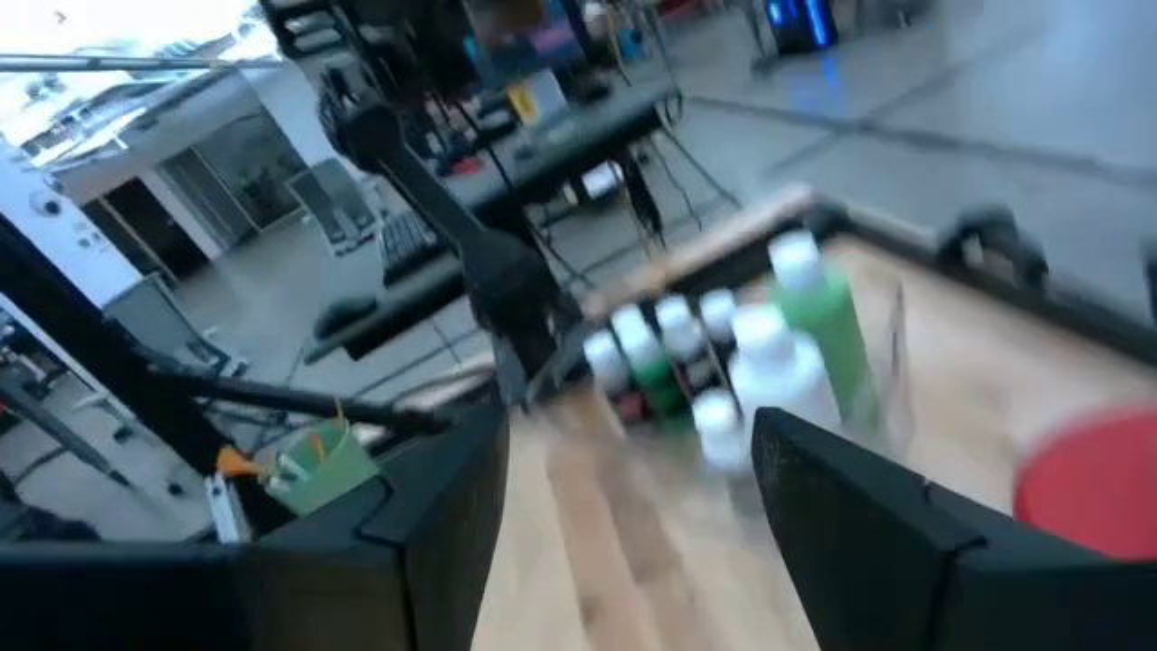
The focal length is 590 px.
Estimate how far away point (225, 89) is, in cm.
470.0
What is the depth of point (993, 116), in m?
2.53
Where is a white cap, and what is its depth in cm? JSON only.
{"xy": [798, 261], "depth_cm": 34.5}
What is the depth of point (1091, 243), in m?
1.69
